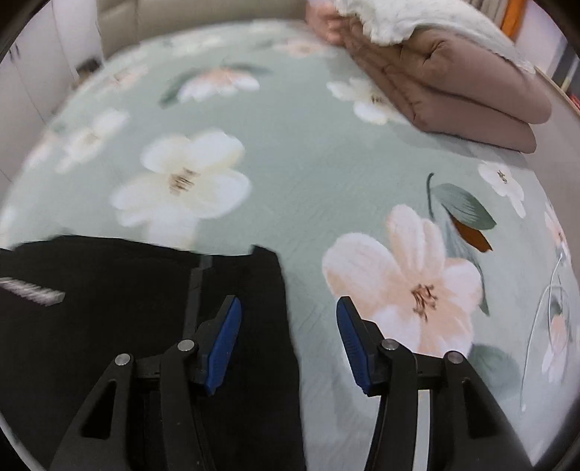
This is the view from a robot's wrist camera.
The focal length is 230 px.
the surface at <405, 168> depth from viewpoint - 29.7 centimetres.
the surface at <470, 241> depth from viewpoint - 24.8 centimetres.
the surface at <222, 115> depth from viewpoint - 33.3 centimetres.
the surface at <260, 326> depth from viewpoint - 18.6 centimetres.
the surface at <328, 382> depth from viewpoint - 17.2 centimetres.
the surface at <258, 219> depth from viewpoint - 24.3 centimetres.
